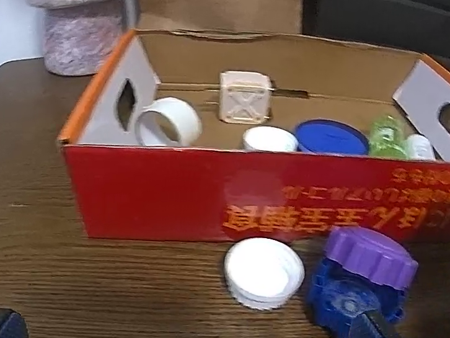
Query: gripper aperture needed for the white cap at (263, 272) (centimetres)? Round it.
Result: 4 cm
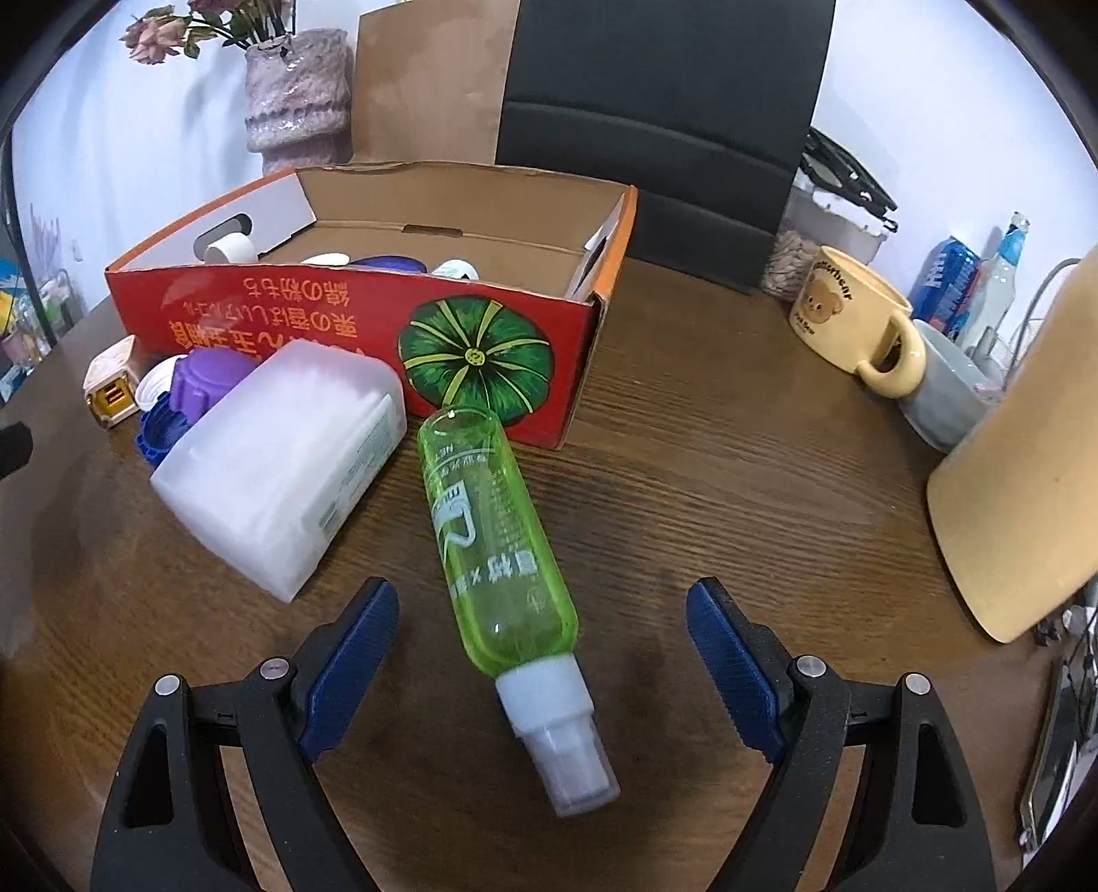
Query: gripper aperture needed for the green bottle (centimetres)? Round it.
Result: 3 cm
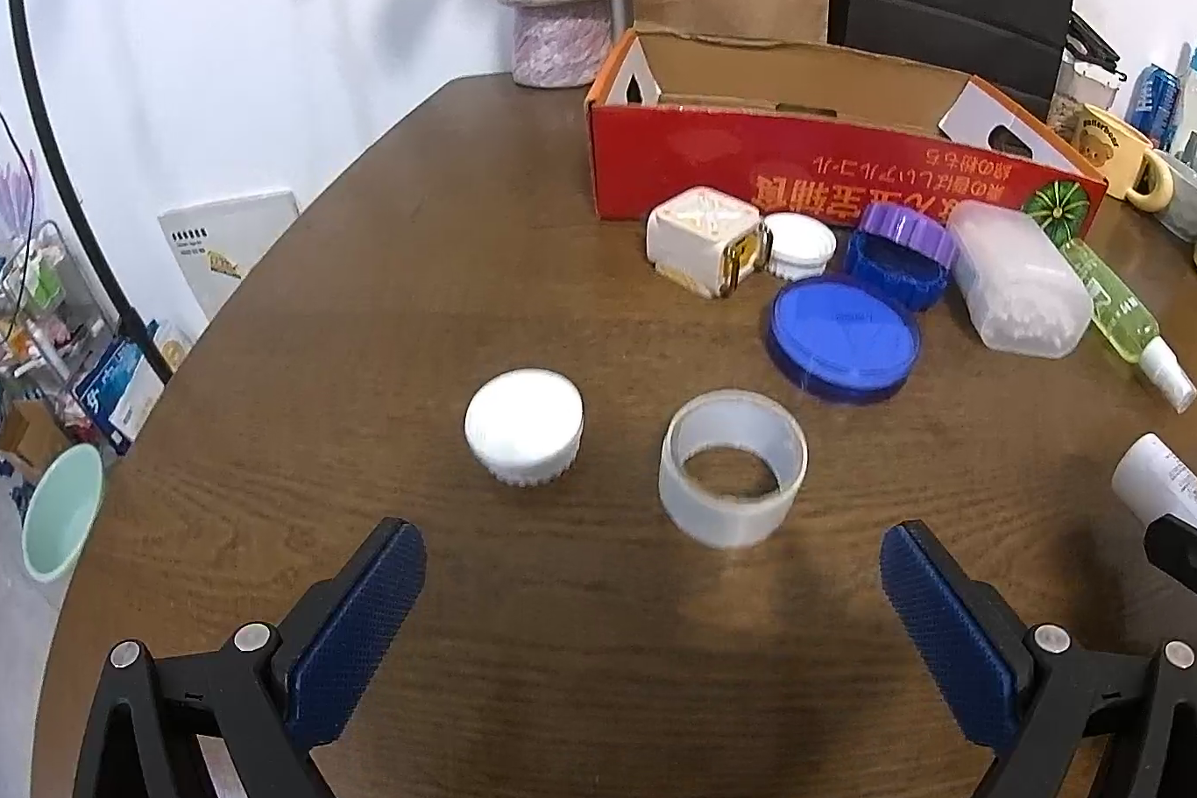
Query: gripper aperture needed for the small white cap at (525, 415) (centimetres)? Round it.
Result: 4 cm
